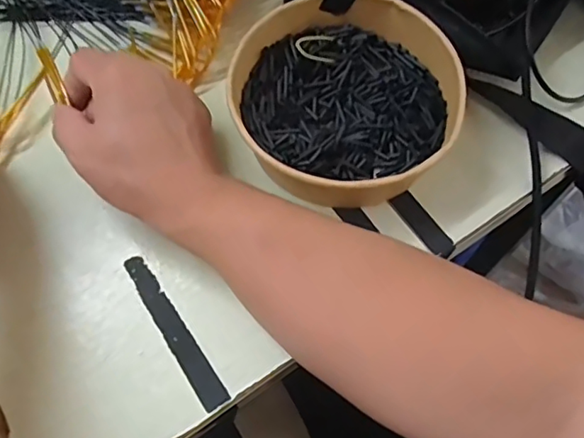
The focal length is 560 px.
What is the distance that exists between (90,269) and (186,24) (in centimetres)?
17.6

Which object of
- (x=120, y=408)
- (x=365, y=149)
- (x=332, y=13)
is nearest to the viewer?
(x=120, y=408)

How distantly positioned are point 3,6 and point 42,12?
0.097 ft

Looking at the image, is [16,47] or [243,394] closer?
[243,394]

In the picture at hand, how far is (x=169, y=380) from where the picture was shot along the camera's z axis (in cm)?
31.7

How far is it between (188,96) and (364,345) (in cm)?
17.8

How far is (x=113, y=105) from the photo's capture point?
307mm

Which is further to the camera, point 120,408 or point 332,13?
point 332,13

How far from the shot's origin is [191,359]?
1.055 ft

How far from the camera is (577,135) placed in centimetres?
36.5

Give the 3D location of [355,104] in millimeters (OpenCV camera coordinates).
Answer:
(42, -75, 368)

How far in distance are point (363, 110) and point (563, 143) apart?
5.26 inches

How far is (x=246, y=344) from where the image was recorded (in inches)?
12.83

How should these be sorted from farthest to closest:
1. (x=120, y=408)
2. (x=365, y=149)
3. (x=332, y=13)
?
1. (x=332, y=13)
2. (x=365, y=149)
3. (x=120, y=408)

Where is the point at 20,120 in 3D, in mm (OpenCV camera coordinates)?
(-183, -67, 383)

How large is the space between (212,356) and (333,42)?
0.222 meters

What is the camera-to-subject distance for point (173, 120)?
0.320m

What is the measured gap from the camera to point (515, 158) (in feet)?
1.205

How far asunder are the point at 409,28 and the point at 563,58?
0.135 metres

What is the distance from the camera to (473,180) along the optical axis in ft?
1.203

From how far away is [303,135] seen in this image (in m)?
0.356

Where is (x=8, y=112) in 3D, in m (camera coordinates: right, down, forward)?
(-0.191, -0.072, 0.383)

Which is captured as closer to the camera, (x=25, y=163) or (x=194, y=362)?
(x=194, y=362)
